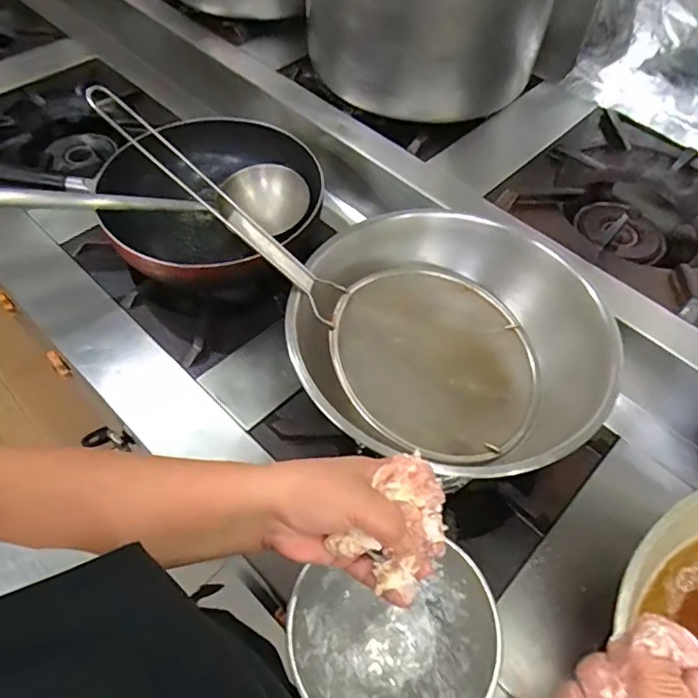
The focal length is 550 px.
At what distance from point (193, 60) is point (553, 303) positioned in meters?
0.764

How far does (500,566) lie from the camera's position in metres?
0.542

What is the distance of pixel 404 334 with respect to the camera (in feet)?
2.057

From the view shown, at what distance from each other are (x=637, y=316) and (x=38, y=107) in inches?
41.56

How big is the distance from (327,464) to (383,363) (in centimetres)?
24.1

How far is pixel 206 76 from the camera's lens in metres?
0.985

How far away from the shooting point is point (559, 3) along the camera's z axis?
0.829m

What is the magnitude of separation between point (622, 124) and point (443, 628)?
0.700 meters

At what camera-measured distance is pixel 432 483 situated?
14.93 inches

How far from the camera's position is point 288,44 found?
0.917 meters

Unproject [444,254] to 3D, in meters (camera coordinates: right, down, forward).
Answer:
(0.109, -0.107, 0.621)

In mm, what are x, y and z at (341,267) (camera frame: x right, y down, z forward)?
(-9, -93, 621)

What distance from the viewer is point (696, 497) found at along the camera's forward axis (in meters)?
0.471

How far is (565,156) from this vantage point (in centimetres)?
73.4

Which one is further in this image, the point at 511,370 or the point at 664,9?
the point at 664,9

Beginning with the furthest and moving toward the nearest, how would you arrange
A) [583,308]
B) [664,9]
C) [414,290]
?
[664,9], [414,290], [583,308]

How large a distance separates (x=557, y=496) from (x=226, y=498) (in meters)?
0.388

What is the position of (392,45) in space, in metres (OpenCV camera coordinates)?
(0.057, -0.400, 0.719)

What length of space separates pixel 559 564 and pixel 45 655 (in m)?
0.488

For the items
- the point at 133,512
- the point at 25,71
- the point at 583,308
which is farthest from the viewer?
the point at 25,71

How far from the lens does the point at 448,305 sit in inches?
25.84

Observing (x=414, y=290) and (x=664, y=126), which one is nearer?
(x=414, y=290)
